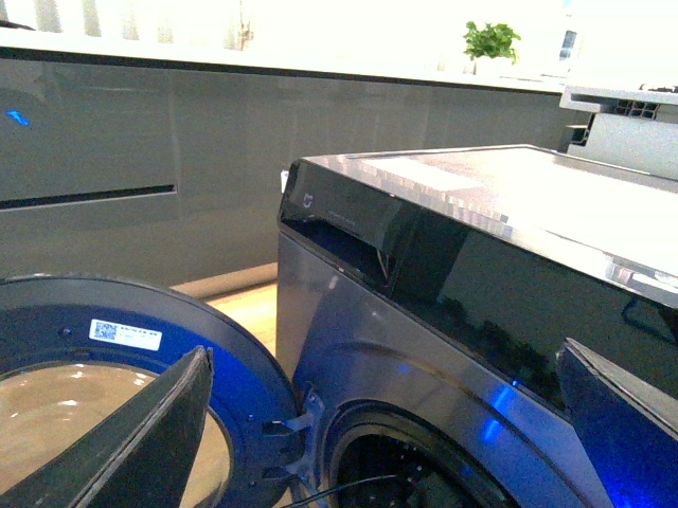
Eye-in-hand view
Which sits further from the lens, the spot at pixel x=571, y=300 or the spot at pixel x=657, y=191? Answer in a sentence.
Between the spot at pixel x=657, y=191 and the spot at pixel x=571, y=300, the object deeper in the scene is the spot at pixel x=657, y=191.
What is the depth value of the spot at pixel x=282, y=350? Answer in a sentence.
The spot at pixel x=282, y=350 has a depth from the camera of 588 mm.
I'm trying to figure out how much farther back the spot at pixel x=547, y=341 is than the spot at pixel x=619, y=376. Any idea? Answer in a sentence.
Behind the spot at pixel x=619, y=376, at a greater camera distance, sits the spot at pixel x=547, y=341, by 194 mm.
